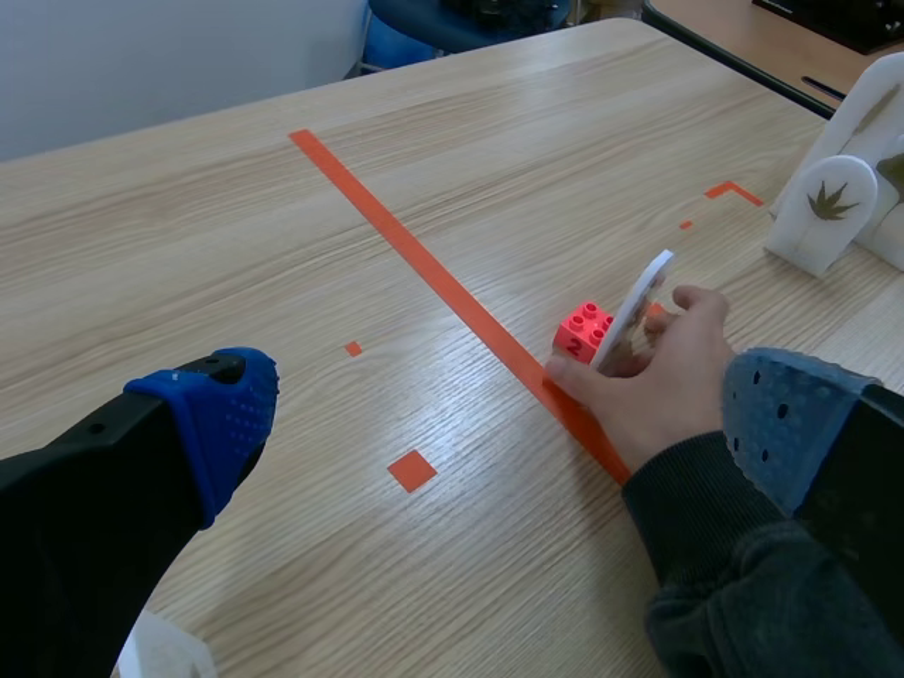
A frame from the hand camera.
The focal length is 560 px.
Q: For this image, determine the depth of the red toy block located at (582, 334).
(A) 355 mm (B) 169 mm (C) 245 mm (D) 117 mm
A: A
